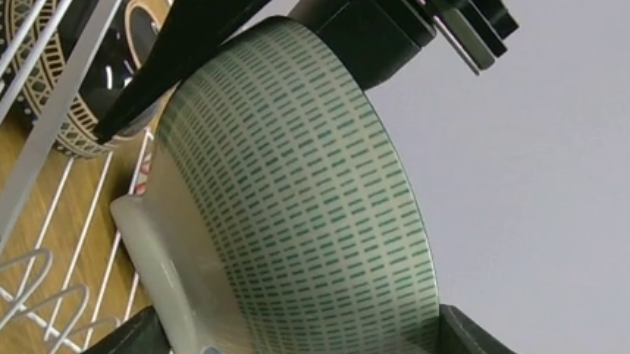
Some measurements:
Should the end effector go left or right so it's aligned with the dish rack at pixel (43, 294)? -> Confirmed: left.
tcp to the dish rack along the approach axis, how far -> Looks like 0.115m.
The bowl at pixel (273, 232) sideways from the fingers: how far? -> Just about 0.005m to the left.
